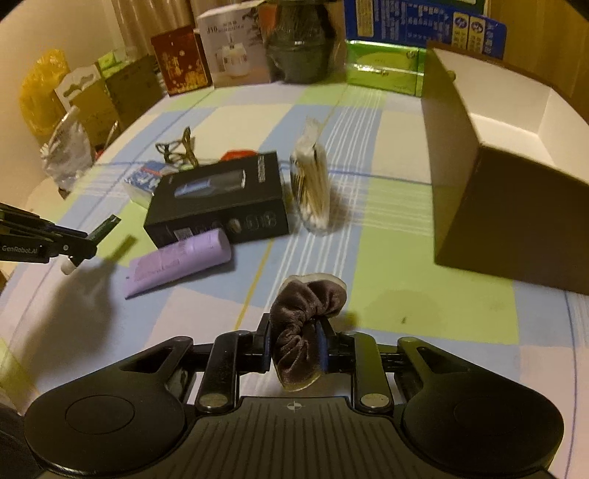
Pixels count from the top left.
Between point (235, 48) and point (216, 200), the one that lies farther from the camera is point (235, 48).
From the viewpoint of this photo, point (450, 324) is 17.9 cm away.
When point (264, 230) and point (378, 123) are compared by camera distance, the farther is point (378, 123).
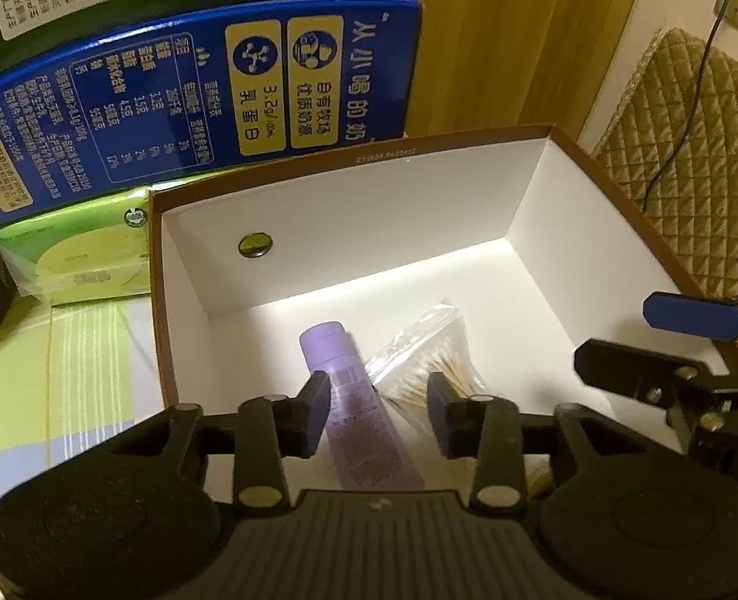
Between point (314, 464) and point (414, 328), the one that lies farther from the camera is point (414, 328).
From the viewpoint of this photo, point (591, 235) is 23.2 cm away.
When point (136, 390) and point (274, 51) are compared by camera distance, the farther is point (136, 390).
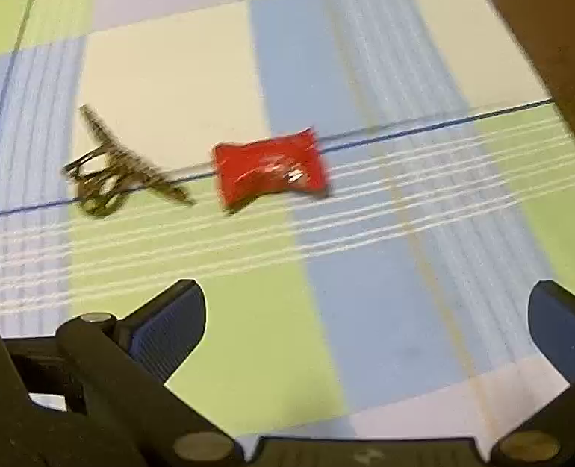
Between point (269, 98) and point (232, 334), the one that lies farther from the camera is point (269, 98).
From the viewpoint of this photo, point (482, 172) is 36.0 cm away.
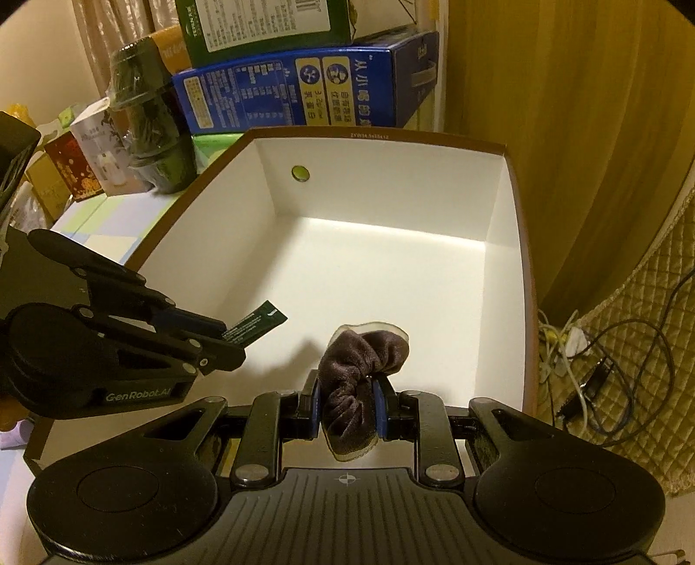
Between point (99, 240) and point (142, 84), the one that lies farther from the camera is point (99, 240).
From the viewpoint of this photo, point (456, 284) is 29.3 cm away.
